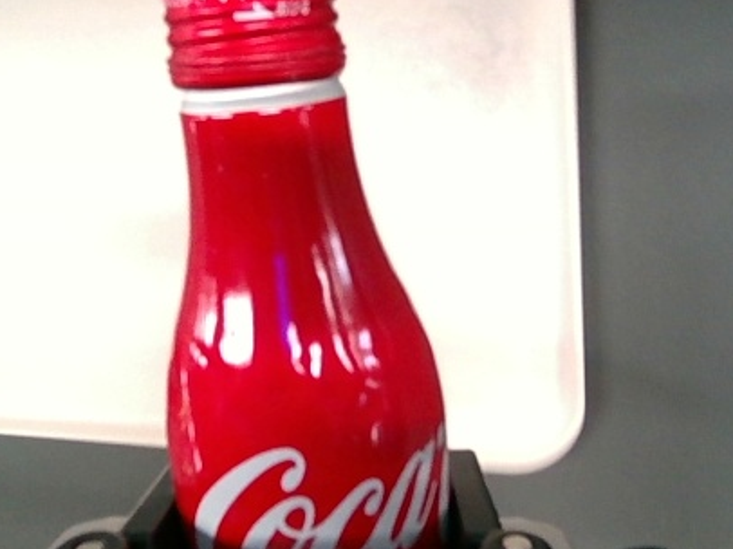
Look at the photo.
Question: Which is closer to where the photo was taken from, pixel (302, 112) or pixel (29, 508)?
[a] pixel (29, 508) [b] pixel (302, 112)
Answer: b

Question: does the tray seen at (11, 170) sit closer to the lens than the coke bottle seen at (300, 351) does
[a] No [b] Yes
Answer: a

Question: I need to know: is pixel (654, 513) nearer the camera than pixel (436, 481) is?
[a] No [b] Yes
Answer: a

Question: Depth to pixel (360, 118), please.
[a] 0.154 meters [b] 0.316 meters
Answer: b

